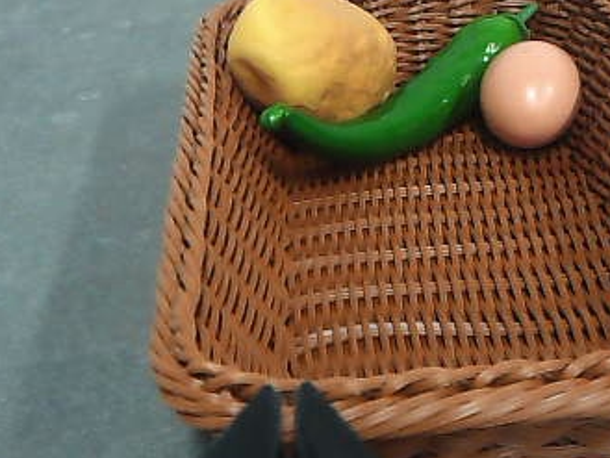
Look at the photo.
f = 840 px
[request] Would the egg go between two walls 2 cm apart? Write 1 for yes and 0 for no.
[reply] 0
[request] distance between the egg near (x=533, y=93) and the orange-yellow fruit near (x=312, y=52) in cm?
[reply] ~9.6 cm
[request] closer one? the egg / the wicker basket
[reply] the wicker basket
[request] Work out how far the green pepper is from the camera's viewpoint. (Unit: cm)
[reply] ~38.1 cm
